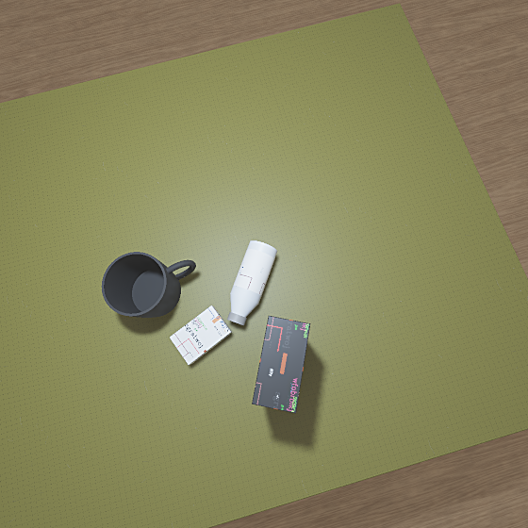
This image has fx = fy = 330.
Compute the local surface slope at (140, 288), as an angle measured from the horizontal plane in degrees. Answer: approx. 0 degrees
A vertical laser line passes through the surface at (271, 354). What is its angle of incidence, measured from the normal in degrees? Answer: approx. 0 degrees
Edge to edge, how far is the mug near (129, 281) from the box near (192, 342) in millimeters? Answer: approx. 37 mm
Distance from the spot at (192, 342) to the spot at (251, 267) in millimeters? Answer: approx. 153 mm
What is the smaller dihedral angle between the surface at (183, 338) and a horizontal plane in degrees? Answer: approx. 0 degrees
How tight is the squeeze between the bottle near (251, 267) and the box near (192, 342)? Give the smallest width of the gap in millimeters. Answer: approx. 7 mm
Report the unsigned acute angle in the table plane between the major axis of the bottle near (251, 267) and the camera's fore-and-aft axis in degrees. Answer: approx. 25 degrees
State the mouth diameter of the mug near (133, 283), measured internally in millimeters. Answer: approx. 88 mm
